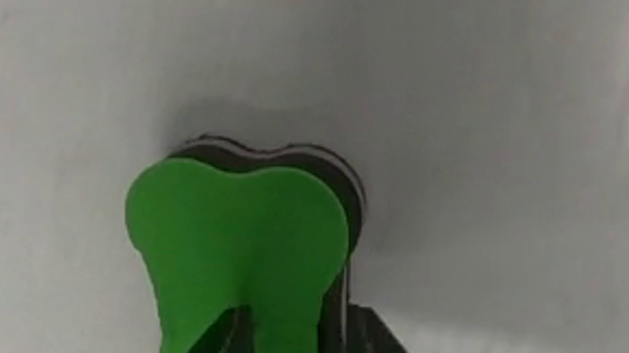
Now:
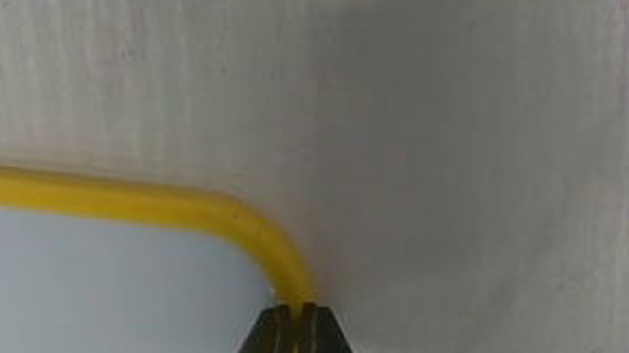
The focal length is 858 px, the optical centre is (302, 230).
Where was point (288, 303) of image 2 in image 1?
moved
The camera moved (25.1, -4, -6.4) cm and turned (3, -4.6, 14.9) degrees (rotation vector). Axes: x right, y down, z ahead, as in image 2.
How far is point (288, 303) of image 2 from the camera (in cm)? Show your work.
In image 1: it moved, so can't triangulate
Depth by eye: about 15.2 cm
